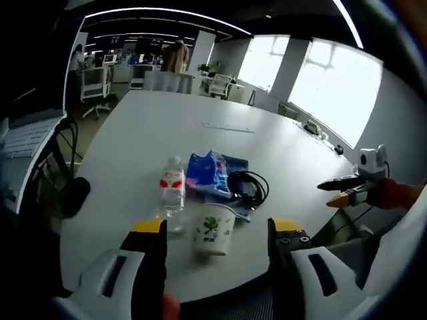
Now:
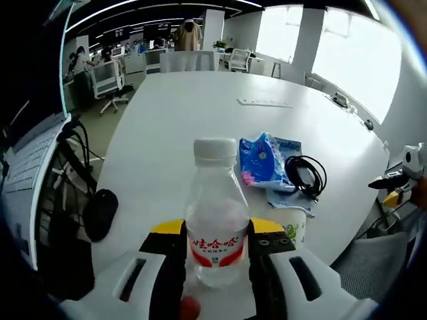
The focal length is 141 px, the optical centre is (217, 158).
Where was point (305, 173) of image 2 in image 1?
[247, 185]
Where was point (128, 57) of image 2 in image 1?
[118, 65]
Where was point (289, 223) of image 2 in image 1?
[211, 216]
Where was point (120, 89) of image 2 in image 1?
[104, 96]
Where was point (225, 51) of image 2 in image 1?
[208, 74]
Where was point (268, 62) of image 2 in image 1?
[247, 89]
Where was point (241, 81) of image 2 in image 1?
[211, 106]
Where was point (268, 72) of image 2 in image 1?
[246, 99]
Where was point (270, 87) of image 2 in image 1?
[237, 113]
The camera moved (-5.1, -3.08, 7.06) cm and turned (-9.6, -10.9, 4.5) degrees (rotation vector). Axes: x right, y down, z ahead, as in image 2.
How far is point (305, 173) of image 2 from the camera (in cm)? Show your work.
Match in image 1: (247, 185)
Lens distortion: too large to triangulate
Depth ≈ 28.4 cm
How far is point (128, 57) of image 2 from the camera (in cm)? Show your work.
Match in image 1: (118, 65)
Lens distortion: too large to triangulate
Depth ≈ 290.9 cm
